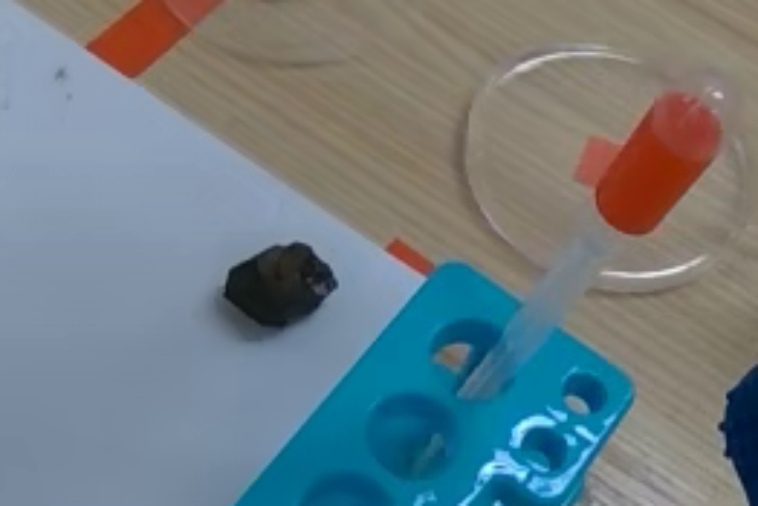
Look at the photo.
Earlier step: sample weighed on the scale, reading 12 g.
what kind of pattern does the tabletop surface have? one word woodgrain
Let's figure out how wide the dark rock at [282, 279] is. Tell me briefly. 2.5 centimetres wide.
Need depth of the dark rock at [282, 279] from the camera. Tell me briefly. It's roughly 30.1 centimetres from the lens.
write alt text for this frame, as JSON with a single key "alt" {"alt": "A dark rock on white paper beside a blue rack holding a clear tube with an orange top, with a clear round dish on the table behind."}
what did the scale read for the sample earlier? 12 g
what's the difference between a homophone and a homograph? Homophones sound the same but differ in meaning, while homographs are spelled the same but differ in meaning.
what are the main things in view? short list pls rock, white paper, blue rack, orange-topped tube, clear dish, table
